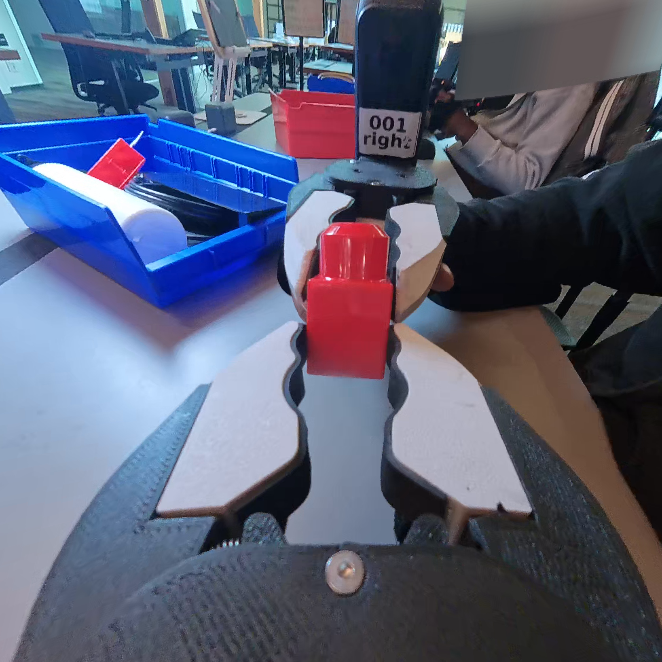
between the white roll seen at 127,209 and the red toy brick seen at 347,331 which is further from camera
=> The white roll
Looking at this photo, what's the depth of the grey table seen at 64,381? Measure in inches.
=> 10.0 in
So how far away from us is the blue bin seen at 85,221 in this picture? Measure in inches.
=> 11.5 in
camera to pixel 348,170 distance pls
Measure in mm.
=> 219 mm
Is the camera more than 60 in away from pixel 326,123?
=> No
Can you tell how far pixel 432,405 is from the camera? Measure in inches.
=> 3.3 in
